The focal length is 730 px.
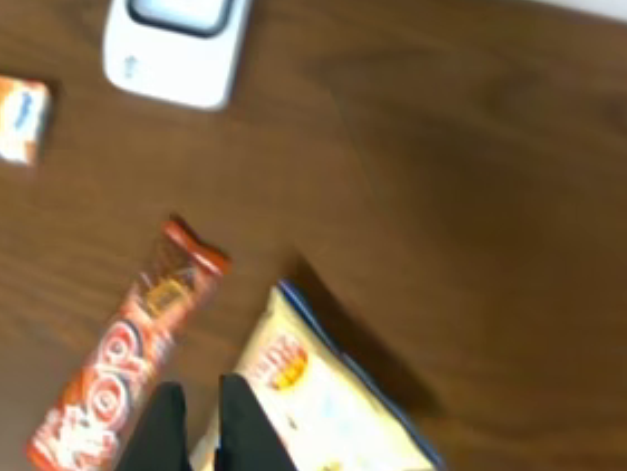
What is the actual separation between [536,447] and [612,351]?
88 millimetres

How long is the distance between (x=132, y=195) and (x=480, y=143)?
263 mm

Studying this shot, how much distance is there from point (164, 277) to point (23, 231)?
4.24 inches

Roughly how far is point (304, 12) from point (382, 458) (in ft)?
1.091

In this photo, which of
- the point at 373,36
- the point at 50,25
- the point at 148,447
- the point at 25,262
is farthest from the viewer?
the point at 373,36

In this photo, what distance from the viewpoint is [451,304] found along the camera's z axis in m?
0.533

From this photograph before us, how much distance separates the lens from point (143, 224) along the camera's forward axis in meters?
0.502

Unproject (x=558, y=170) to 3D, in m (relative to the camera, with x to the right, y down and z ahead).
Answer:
(0.178, -0.050, 0.575)

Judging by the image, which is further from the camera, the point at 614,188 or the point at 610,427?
the point at 614,188

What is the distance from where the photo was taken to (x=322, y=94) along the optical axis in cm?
55.4

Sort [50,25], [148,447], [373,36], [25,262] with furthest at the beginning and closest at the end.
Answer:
[373,36] > [50,25] > [25,262] > [148,447]

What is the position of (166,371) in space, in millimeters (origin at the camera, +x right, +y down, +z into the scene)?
(-99, 90, 480)

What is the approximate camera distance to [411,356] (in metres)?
0.518

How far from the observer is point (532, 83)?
59.1cm

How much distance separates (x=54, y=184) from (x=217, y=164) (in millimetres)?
119

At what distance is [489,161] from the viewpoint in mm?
567

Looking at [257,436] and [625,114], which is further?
[625,114]

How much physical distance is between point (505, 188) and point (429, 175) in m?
0.056

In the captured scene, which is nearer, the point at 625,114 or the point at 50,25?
the point at 50,25

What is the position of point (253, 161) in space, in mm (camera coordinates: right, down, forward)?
(-45, -54, 529)

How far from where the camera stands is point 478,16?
59.8 cm

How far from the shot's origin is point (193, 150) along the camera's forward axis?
522 millimetres

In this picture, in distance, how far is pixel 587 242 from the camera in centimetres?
56.5
